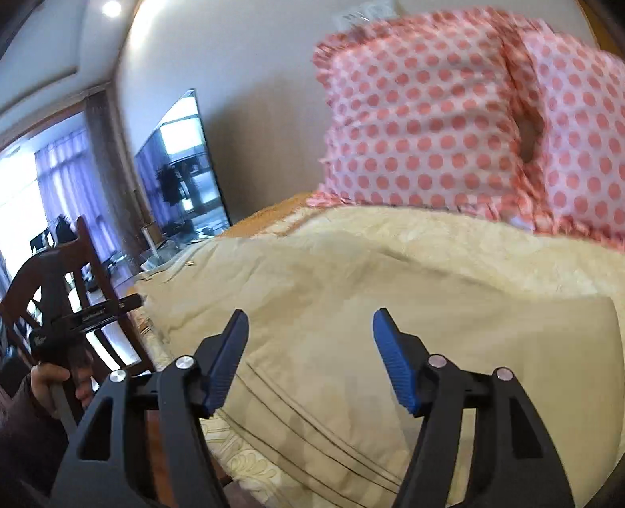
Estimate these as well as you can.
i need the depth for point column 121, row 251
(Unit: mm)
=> 2596 millimeters
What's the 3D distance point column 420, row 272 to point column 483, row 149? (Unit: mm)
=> 273 millimeters
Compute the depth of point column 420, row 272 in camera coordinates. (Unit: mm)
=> 248 millimeters
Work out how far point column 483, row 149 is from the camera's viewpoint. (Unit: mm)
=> 316 millimeters
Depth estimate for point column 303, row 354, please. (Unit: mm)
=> 200 millimeters
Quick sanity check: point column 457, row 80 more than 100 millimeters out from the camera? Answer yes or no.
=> yes
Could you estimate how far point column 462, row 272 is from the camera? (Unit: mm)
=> 226 millimeters
